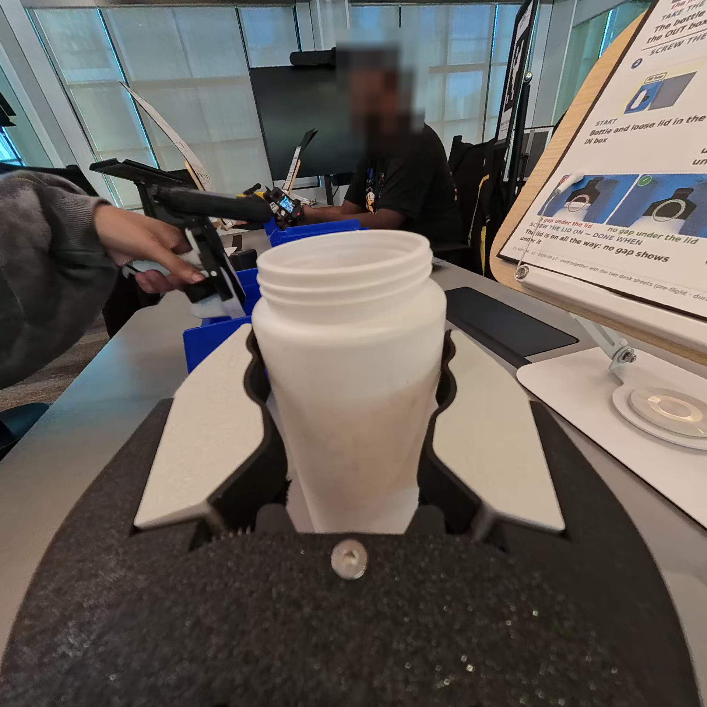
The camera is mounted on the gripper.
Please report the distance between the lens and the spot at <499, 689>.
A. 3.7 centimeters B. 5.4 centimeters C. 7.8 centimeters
A
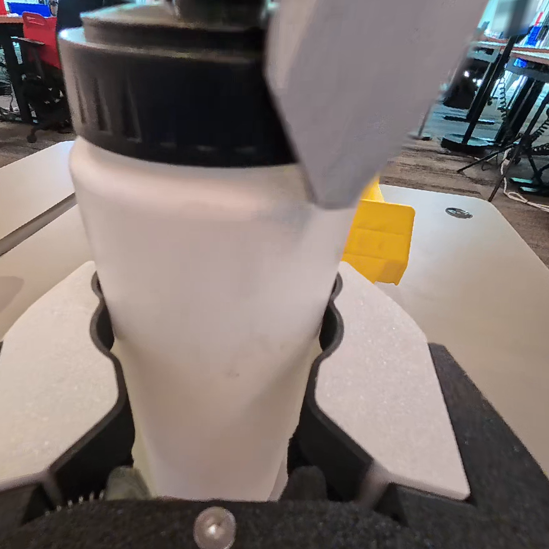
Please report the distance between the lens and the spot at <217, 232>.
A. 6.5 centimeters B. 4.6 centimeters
A
